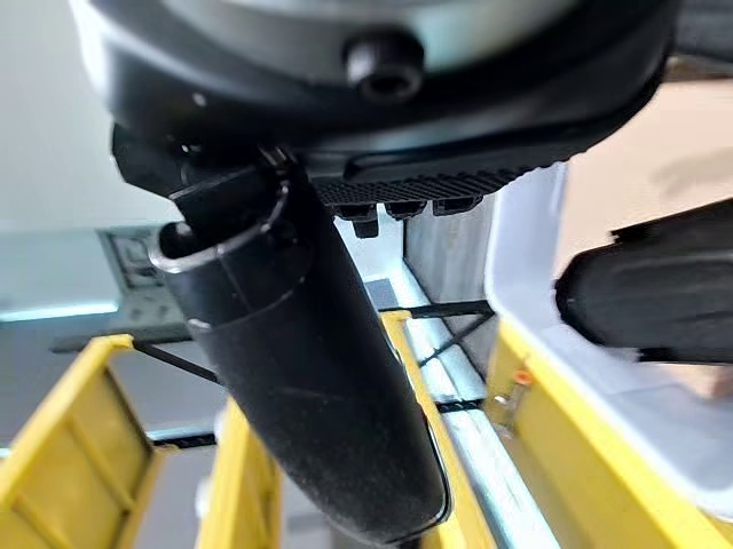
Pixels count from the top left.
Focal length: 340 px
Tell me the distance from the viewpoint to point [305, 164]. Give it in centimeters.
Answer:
approx. 6.1 centimeters
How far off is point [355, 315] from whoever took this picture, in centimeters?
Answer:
approx. 6.4 centimeters
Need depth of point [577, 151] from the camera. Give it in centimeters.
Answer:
approx. 6.3 centimeters
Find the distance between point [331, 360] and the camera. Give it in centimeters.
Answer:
approx. 6.1 centimeters
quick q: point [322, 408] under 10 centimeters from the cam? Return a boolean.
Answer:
true
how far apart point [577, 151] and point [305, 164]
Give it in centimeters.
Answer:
approx. 5.0 centimeters
